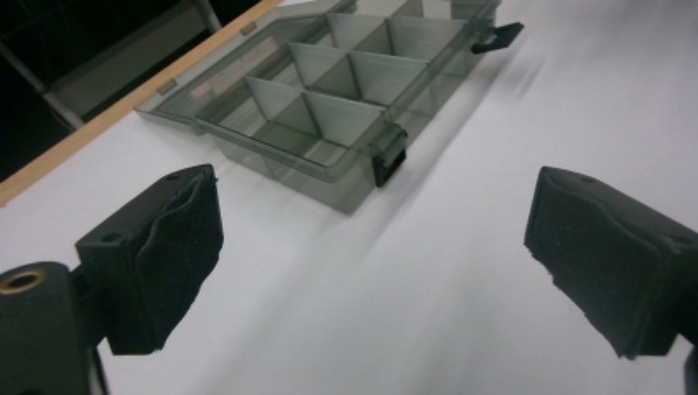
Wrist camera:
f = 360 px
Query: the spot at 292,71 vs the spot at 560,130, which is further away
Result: the spot at 292,71
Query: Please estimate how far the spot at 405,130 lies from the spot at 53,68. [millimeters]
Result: about 1669 millimeters
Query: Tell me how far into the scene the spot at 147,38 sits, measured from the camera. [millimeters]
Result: about 1577 millimeters
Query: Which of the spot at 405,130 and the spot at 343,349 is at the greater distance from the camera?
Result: the spot at 405,130
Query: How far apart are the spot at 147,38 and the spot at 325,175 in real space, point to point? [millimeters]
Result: about 1794 millimeters
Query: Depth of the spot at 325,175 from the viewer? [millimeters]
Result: about 180 millimeters
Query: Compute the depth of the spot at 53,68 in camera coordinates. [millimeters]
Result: about 1340 millimeters
